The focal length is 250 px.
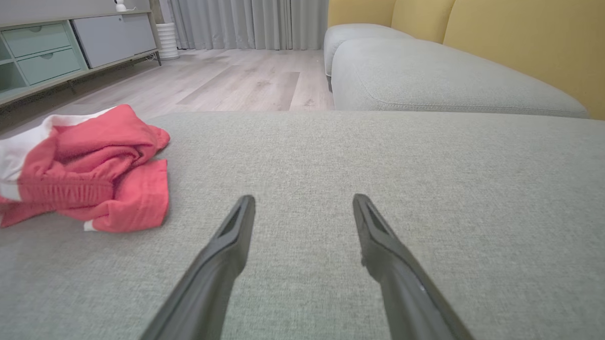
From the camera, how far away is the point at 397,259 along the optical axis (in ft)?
0.237

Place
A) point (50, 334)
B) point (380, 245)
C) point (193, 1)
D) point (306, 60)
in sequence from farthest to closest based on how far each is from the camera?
point (193, 1) > point (306, 60) > point (50, 334) > point (380, 245)

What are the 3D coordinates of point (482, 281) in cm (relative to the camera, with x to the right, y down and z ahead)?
(10.9, 6.7, 14.3)

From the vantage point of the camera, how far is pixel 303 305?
137 millimetres

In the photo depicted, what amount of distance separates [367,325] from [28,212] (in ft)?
0.927

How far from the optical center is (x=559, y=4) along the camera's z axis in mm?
700

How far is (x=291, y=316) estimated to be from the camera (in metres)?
0.132

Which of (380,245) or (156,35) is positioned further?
(156,35)

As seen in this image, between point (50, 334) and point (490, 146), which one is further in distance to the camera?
point (490, 146)

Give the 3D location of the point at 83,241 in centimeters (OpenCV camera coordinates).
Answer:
(-16.5, 5.4, 17.8)

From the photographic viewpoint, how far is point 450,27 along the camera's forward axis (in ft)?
4.451

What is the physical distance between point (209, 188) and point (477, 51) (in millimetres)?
1339

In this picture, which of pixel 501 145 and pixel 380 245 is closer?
pixel 380 245

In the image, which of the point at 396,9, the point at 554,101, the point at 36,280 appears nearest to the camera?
the point at 36,280

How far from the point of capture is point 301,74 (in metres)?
2.199

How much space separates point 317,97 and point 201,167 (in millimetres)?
1469

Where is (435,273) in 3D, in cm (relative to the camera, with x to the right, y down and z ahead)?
(8.2, 6.4, 14.8)

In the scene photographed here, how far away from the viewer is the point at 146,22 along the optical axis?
2.310m

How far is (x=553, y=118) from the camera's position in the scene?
37.7cm

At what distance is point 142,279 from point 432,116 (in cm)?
39.1

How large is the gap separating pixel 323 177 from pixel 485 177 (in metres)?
0.147

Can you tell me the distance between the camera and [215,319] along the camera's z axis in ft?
0.214

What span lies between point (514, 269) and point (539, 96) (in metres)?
0.629
